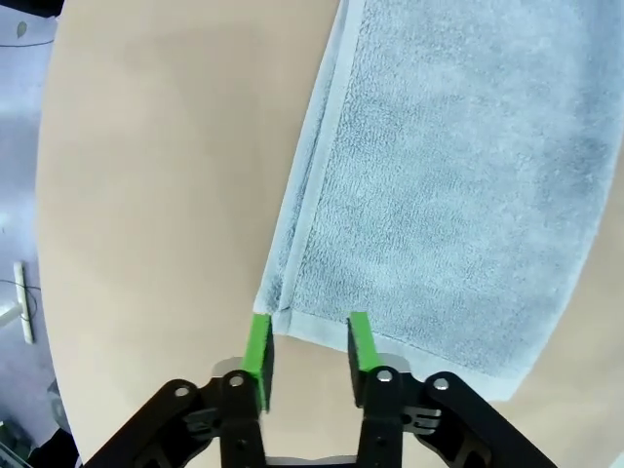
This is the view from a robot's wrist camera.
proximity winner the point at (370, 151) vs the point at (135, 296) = point at (370, 151)
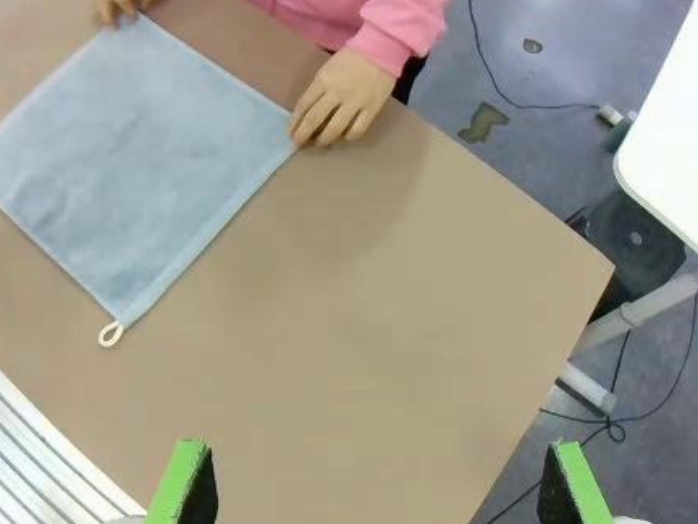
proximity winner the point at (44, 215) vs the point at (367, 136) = point at (44, 215)
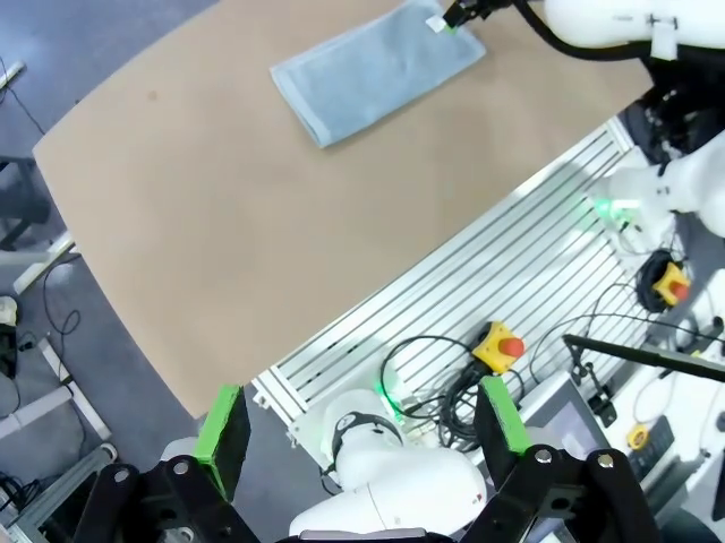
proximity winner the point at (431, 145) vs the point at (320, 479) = point at (431, 145)
